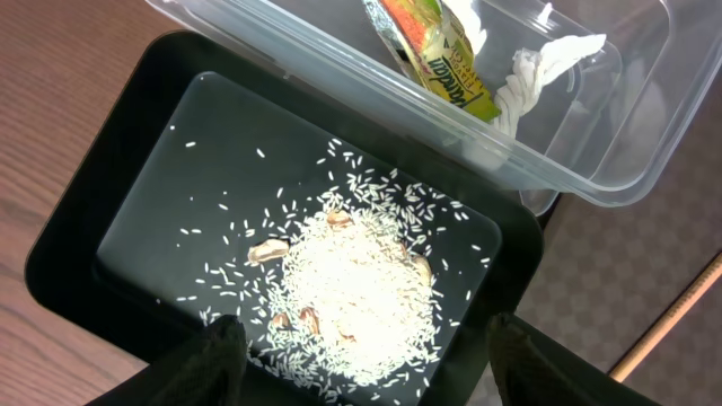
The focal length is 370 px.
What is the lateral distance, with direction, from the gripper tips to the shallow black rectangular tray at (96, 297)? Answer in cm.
Left 18.0 cm.
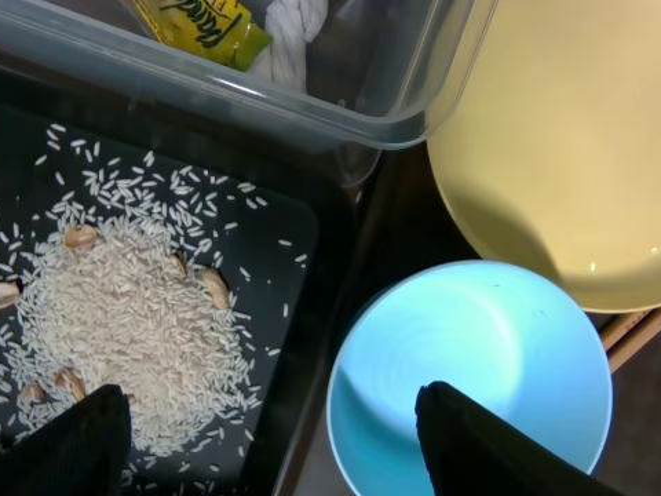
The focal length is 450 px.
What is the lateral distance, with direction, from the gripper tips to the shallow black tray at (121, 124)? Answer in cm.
Left 7.0 cm.
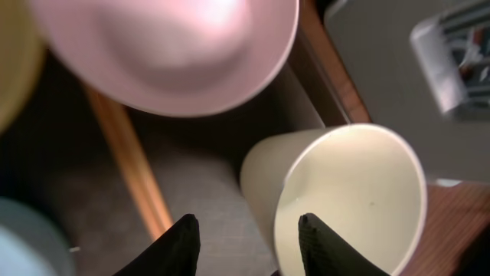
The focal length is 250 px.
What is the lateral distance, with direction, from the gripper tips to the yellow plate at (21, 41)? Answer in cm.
Left 11.8 cm.
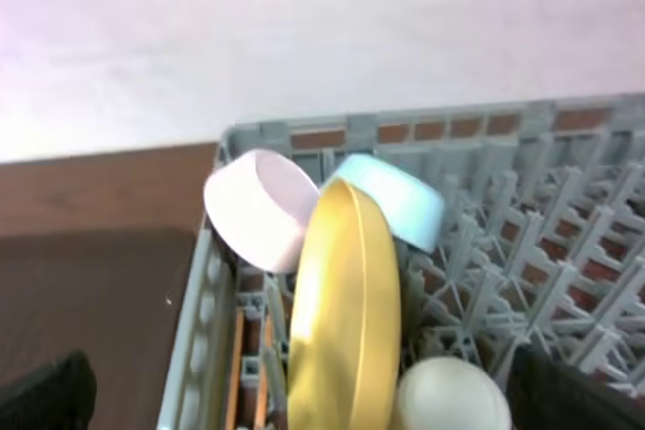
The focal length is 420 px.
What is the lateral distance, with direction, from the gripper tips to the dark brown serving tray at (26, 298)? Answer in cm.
Left 28.1 cm.
